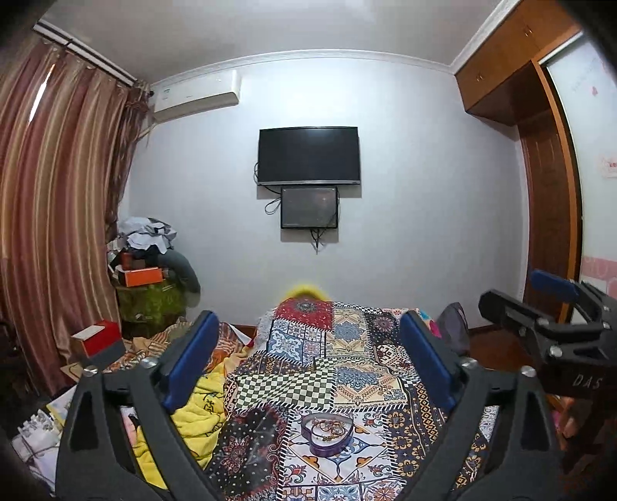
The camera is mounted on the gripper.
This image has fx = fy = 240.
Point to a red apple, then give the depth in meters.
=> I'd need a view that shows the red apple, and this one doesn't.
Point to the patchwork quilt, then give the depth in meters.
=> (347, 366), 0.61 m
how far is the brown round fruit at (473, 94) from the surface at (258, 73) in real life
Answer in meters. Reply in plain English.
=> I can't spot any brown round fruit.
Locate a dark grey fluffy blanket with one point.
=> I can't tell, because I don't see any dark grey fluffy blanket.
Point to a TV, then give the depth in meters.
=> (309, 156), 1.59 m
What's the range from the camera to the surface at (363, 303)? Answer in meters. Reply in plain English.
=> Maybe 1.73 m.
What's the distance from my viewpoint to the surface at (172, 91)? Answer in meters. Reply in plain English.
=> 1.54 m.
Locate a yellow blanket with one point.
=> (197, 409)
